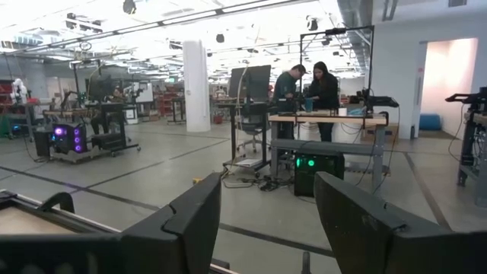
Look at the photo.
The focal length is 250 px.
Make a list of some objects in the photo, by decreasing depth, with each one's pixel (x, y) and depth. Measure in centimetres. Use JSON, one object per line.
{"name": "blue container", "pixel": [428, 121], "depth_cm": 513.9}
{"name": "white column", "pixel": [195, 55], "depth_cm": 495.5}
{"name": "black rolling cart", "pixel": [114, 142], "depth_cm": 394.3}
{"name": "black metal frame", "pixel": [105, 108], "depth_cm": 385.9}
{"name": "black computer tower", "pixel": [42, 139], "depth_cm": 369.3}
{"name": "black computer tower", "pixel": [66, 138], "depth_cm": 358.1}
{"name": "office chair", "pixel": [252, 125], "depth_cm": 304.2}
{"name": "black monitor", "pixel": [255, 84], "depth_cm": 279.7}
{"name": "blue container", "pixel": [308, 101], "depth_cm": 276.8}
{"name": "wooden top workbench", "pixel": [323, 116], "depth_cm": 244.8}
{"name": "black computer tower", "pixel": [306, 166], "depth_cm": 236.0}

